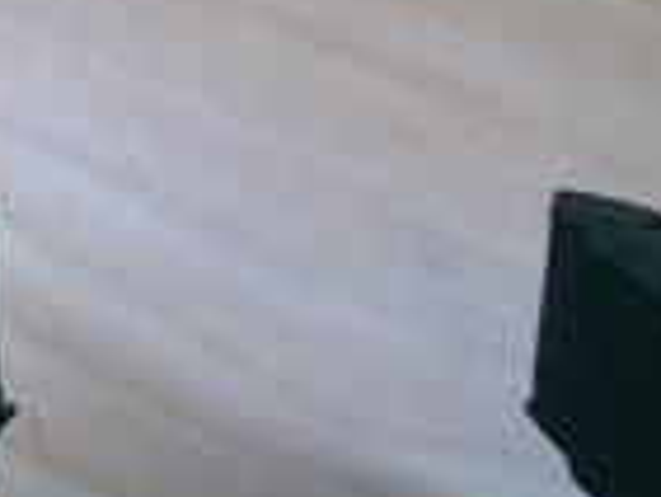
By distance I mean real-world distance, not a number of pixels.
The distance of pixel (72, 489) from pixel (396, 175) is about 6.5 centimeters.
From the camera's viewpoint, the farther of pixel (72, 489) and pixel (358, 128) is pixel (358, 128).
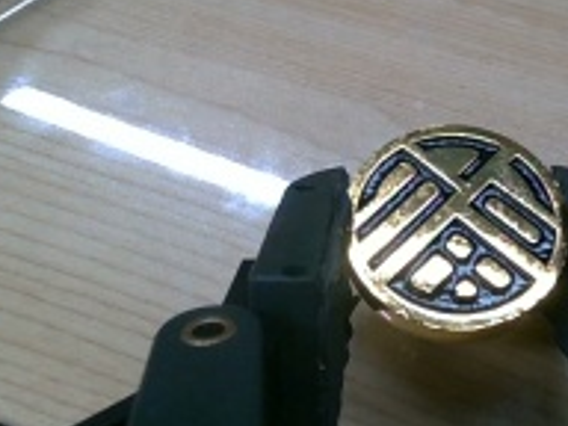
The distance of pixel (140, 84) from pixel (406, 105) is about 6.0 centimeters.
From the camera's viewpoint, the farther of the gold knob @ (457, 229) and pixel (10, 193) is pixel (10, 193).
